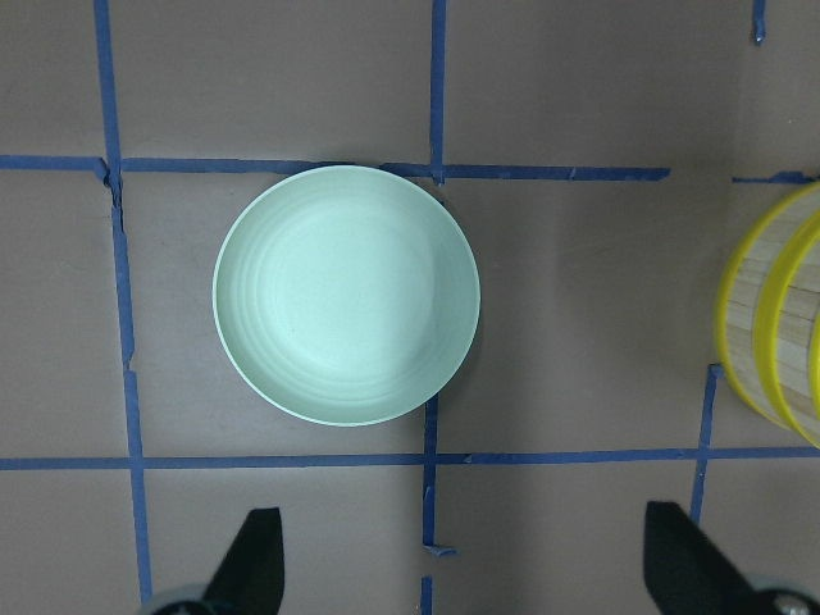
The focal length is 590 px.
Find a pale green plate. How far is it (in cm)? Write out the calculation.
Location: (349, 297)
Endpoints: (213, 295), (479, 295)
Size in pixels = 479 - 213 = 266 px
Real size ≈ 20.0 cm
Depth = focal length * real size / size in pixels = 590 * 20.0 / 266 = 44.4 cm
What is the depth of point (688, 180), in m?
0.48
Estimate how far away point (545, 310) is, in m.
0.49
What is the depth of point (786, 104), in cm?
47.0
